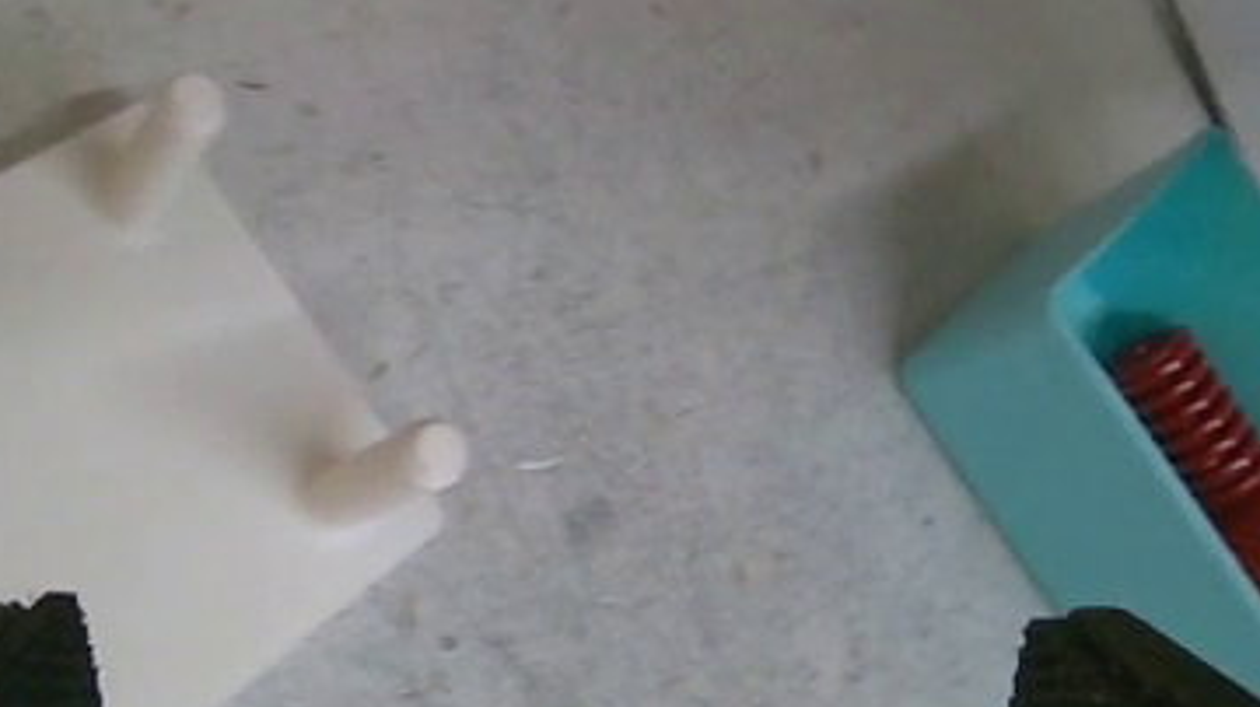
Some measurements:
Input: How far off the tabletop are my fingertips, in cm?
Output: 21.9 cm
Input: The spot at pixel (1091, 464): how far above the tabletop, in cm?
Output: 5.2 cm
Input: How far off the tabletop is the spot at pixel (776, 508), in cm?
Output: 0.0 cm
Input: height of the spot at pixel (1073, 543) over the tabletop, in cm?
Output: 2.7 cm
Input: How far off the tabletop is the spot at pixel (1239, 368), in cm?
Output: 3.3 cm
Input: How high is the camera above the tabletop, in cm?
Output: 30.8 cm
